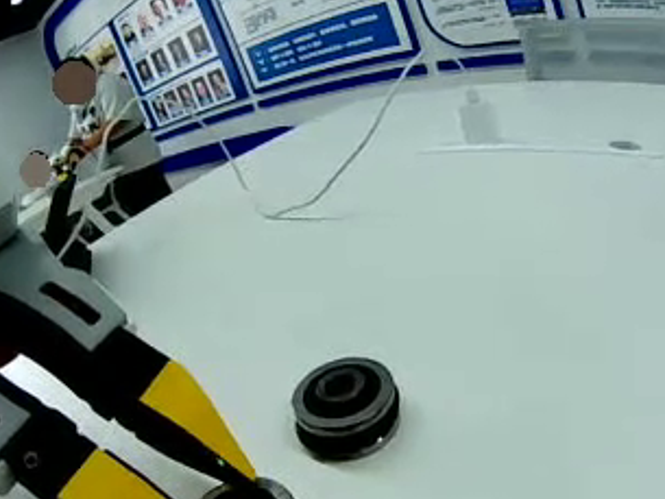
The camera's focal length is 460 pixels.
how about the point at x=192, y=341, is it farther than 57cm from the camera
A) Yes
B) No
Answer:
B)
what's the real distance the point at x=192, y=341 to the point at x=179, y=319
A) 8.9cm
B) 1.9cm
C) 4.1cm
Answer:
C)
Pick the nearer of the point at x=413, y=369 and the point at x=118, y=1.
A) the point at x=118, y=1
B) the point at x=413, y=369
Answer:
B)
Please report the distance between the lens and the point at x=210, y=314.
A) 6.7cm
B) 31.0cm
C) 14.4cm
Answer:
B)
Is the gap between the camera and the point at x=572, y=188 smaller than 71cm?
A) Yes
B) No
Answer:
A)
